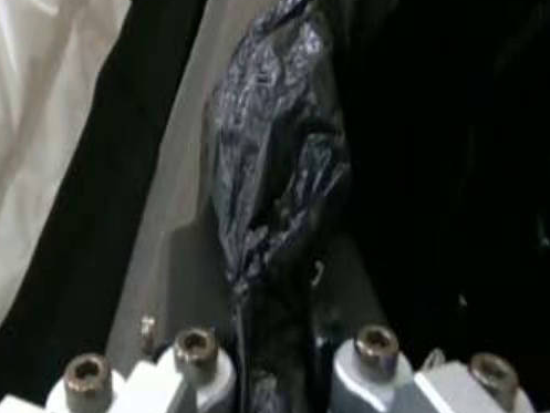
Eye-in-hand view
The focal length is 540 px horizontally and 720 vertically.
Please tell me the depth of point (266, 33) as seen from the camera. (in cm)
About 12.8 cm from the camera.
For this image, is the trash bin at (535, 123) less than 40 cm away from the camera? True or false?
True
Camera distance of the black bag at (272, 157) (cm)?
Close to 11.2 cm.
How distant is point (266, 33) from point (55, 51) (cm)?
I get 32.1 cm.
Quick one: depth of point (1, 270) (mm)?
Roughly 331 mm.
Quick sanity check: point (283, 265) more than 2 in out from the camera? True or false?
True
